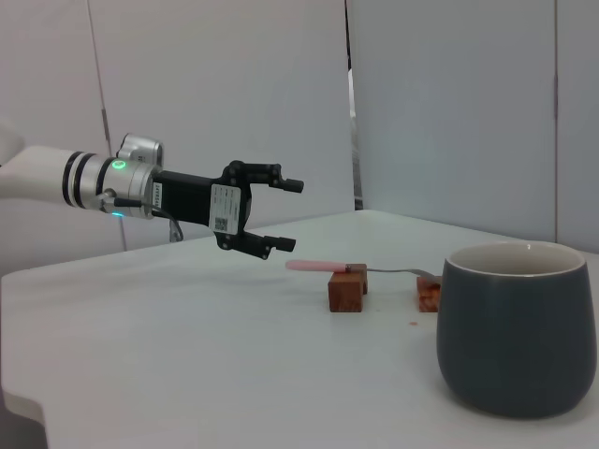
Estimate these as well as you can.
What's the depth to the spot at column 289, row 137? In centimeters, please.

94.2cm.

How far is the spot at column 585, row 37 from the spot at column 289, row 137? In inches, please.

18.4in.

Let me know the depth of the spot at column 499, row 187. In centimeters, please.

75.4cm.

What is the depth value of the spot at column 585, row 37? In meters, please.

0.612m.

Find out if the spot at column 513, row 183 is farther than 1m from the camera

No.

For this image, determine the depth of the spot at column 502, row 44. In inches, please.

27.7in.

